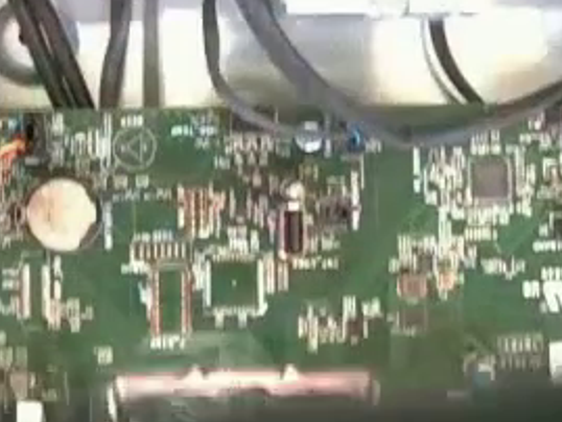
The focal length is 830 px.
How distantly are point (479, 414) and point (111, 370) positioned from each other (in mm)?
105

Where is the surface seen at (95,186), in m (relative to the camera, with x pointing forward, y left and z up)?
(0.236, 0.054, 0.007)

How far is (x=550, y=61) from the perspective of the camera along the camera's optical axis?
0.255 metres

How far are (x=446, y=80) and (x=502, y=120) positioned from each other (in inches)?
1.07

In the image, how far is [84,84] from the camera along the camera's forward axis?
0.248 meters

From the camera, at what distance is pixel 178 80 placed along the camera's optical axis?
0.821ft

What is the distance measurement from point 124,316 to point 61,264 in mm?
23

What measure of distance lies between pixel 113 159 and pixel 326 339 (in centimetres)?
8.0

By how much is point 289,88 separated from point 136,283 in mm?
73

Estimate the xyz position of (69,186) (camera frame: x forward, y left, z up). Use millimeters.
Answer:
(230, 59, 7)

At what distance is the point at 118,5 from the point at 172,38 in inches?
0.78

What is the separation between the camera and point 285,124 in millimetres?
238

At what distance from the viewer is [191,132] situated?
23.8 cm

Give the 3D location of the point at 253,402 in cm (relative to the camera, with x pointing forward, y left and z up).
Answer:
(24.0, 0.8, -5.4)

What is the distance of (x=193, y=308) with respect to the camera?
0.782 ft

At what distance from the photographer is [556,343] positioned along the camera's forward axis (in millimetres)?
245

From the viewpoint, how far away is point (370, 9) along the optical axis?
6.28 inches

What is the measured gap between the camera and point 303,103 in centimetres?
24.7
